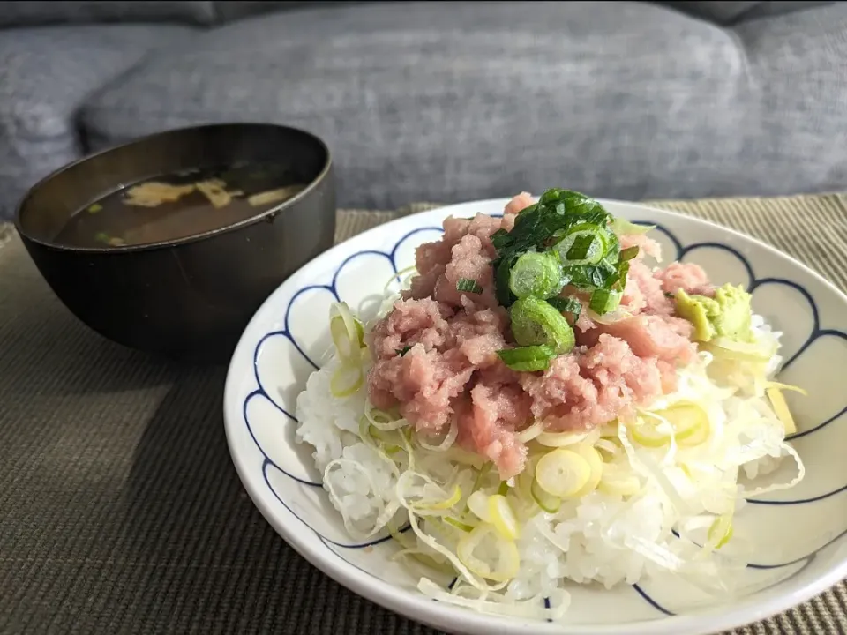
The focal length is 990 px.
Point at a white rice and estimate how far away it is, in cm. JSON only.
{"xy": [543, 538], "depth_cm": 26.7}
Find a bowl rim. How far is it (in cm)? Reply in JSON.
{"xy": [188, 237], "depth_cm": 31.0}
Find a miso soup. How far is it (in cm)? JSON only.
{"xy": [179, 205], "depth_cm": 38.1}
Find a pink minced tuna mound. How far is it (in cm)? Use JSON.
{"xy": [476, 327], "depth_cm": 27.6}
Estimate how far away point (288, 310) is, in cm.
32.3
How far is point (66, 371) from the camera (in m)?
0.359
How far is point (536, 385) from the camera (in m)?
0.265
